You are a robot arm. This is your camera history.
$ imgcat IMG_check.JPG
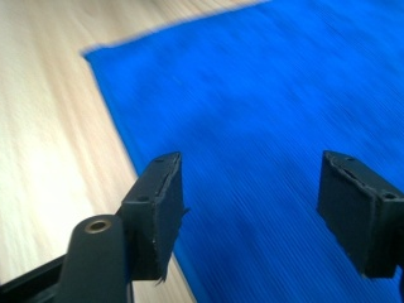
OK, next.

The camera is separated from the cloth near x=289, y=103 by 183 mm.
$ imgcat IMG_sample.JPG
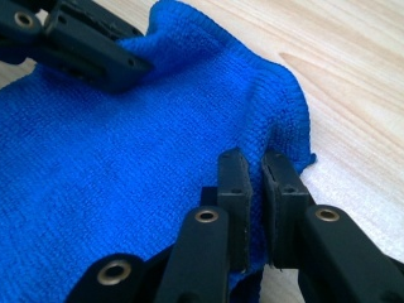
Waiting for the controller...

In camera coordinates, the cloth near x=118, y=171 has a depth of 102 mm.
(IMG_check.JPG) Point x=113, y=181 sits 152 mm from the camera.
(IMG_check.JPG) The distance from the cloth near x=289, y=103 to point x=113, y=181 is 122 mm.
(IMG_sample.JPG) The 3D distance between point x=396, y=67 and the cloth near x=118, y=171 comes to 147 mm.
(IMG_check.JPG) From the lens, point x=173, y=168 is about 89 mm away.
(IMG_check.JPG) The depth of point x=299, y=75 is 197 mm.
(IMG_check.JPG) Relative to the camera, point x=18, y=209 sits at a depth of 144 mm.
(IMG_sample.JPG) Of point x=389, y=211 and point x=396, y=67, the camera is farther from point x=396, y=67.
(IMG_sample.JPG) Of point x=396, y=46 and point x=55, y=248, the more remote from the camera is point x=396, y=46.
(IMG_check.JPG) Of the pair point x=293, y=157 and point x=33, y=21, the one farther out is point x=33, y=21.
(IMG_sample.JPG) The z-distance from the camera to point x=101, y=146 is 106 mm.
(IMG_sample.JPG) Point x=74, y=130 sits 108 mm from the camera.
